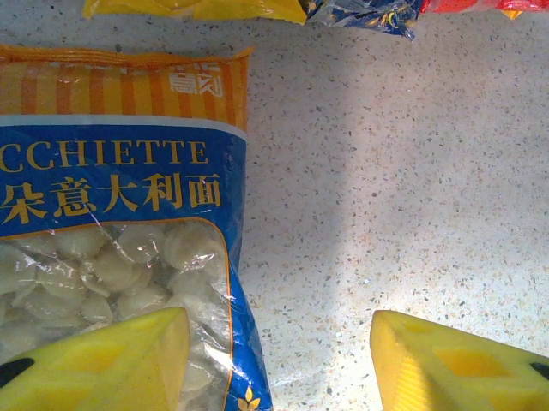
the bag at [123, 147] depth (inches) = 5.6
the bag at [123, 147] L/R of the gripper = left
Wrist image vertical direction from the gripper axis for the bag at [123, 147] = up
